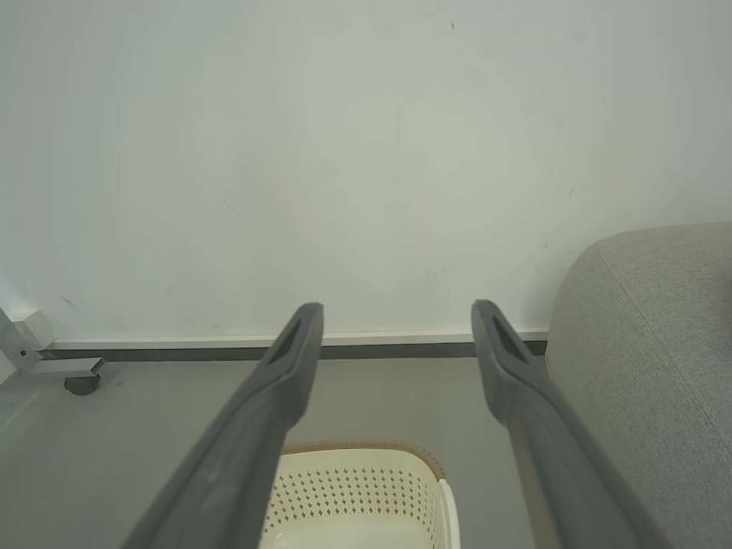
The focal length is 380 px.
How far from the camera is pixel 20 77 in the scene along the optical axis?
69.3cm

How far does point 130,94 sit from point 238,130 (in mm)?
188

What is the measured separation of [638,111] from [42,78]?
985 millimetres

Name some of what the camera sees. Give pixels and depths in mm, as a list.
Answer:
- seat (684, 396): 272 mm
- basket (357, 488): 529 mm

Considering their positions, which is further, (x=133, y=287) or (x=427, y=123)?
(x=133, y=287)

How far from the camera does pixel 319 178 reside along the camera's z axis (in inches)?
26.70

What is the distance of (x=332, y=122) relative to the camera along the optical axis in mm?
631

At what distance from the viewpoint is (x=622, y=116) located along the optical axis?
53.8cm

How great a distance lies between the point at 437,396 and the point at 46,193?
2.891ft

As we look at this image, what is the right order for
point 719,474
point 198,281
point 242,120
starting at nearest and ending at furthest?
point 719,474 < point 242,120 < point 198,281

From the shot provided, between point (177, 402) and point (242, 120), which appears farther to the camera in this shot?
point (177, 402)

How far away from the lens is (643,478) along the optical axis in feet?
0.90

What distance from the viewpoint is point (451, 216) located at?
663 millimetres

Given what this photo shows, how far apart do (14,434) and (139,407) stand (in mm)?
280

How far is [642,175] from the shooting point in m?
0.57

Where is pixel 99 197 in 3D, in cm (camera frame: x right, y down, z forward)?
(-51.7, -14.8, 78.1)

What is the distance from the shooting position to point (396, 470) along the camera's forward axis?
0.50 metres

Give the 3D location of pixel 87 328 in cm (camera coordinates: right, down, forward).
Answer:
(-68.0, 13.3, 96.0)
